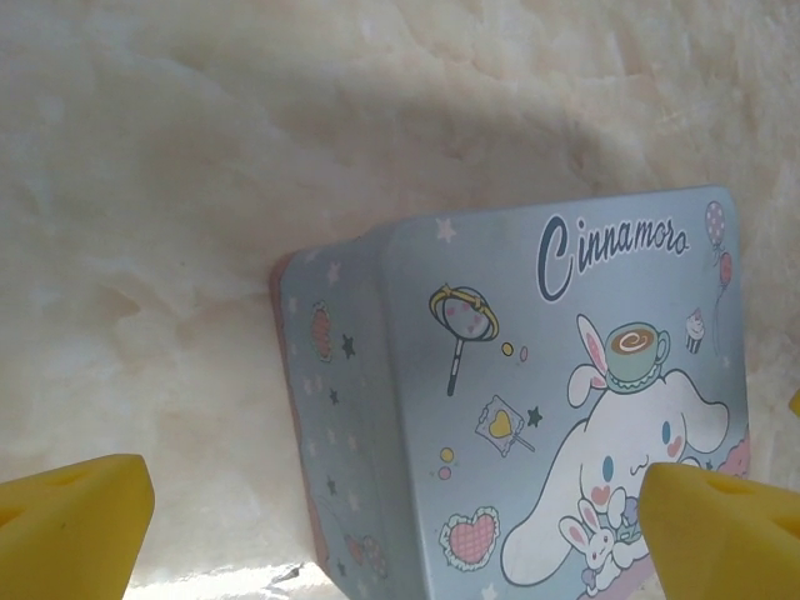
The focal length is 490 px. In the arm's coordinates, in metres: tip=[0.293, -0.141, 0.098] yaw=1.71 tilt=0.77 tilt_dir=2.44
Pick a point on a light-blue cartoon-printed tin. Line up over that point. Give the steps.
Light-blue cartoon-printed tin: pixel (495, 368)
Going straight down, the gripper lands at: (243, 411)
Offset right in the picture: about 0.039 m
Offset up in the picture: about 0.019 m
Picture right, in the arm's axes = (cos(yaw), sin(yaw)) = (cos(1.71), sin(1.71)) = (-0.139, 0.990)
Picture up, in the arm's axes = (-sin(yaw), cos(yaw)) = (-0.990, -0.139)
Move = offset right * picture right + offset up * picture up = 0.039 * (-0.139, 0.990) + 0.019 * (-0.990, -0.139) = (-0.024, 0.036) m
New position = tip + move = (0.293, -0.141) + (-0.024, 0.036) = (0.269, -0.105) m
Length of the move = sqrt((-0.024)^2 + 0.036^2) = 0.043 m
Already lined up (within 0.02 m)? 0.043 >= 0.02, so no
